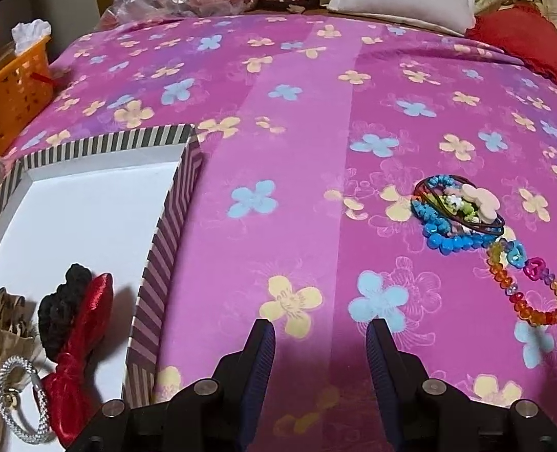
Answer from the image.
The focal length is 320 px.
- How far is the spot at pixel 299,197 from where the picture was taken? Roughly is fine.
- 23 centimeters
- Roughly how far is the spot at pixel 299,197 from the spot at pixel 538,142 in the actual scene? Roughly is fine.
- 31 centimeters
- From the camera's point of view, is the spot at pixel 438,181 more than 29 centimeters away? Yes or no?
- No
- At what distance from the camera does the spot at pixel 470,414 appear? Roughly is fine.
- 5 centimeters
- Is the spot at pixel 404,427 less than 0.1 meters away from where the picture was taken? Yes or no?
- Yes
